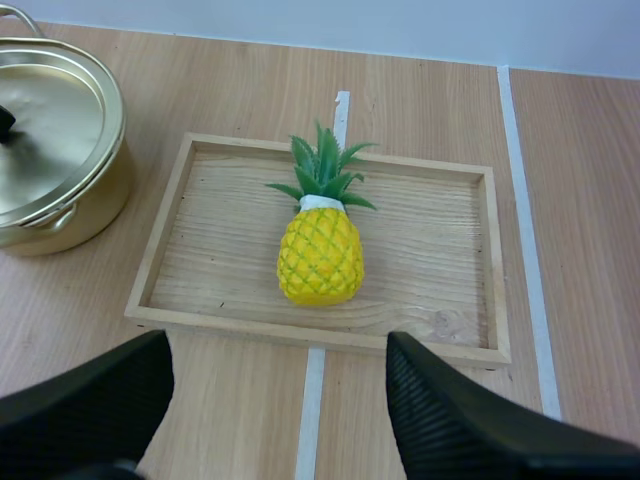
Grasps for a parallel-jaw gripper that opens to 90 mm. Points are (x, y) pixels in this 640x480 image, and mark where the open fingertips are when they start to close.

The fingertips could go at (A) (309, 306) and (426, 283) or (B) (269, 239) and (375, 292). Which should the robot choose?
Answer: B

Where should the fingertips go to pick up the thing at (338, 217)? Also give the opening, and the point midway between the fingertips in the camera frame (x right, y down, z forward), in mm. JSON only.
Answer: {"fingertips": [[272, 225], [388, 213]], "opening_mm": 85, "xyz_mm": [6, -17, 285]}

